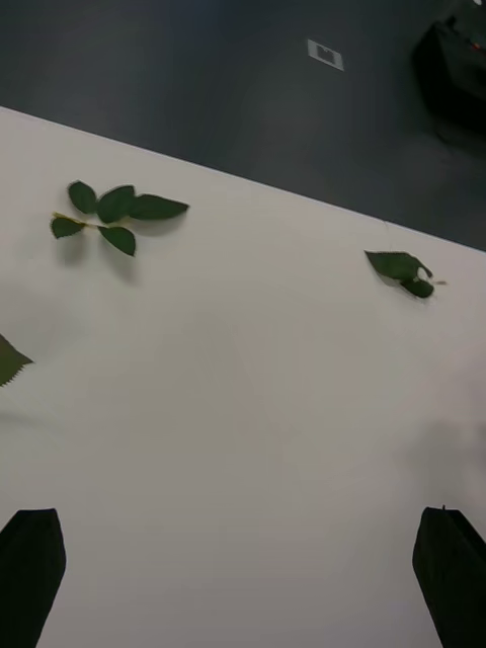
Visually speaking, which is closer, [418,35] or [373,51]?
[373,51]

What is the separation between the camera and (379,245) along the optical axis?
55.6 cm

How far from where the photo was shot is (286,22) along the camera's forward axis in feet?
7.053

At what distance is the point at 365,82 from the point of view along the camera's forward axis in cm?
220.6

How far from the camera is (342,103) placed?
2048 millimetres

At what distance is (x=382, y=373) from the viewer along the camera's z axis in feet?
1.538

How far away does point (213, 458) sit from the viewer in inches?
14.05

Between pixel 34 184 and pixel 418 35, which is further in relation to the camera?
pixel 418 35

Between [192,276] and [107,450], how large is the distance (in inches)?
7.52

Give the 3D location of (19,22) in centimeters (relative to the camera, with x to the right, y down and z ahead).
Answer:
(-82.4, -112.5, 146.5)

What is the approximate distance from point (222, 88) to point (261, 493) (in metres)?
1.842

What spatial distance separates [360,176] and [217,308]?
1705mm

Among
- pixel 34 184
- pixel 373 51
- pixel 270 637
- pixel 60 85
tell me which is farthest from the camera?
pixel 373 51

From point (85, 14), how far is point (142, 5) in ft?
0.976

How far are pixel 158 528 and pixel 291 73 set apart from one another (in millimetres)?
2220

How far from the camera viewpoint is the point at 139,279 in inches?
15.64

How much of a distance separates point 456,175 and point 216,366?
233.4cm

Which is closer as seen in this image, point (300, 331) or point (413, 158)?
point (300, 331)

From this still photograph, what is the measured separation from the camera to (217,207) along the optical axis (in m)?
0.472

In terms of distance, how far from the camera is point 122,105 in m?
1.496

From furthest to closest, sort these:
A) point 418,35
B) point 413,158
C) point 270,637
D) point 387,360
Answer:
point 418,35, point 413,158, point 387,360, point 270,637

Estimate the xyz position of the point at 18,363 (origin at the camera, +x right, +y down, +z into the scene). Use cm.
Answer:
(-18.1, 3.3, 32.1)

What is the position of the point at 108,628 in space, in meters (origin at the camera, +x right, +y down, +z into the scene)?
(-0.095, 0.219, 0.282)
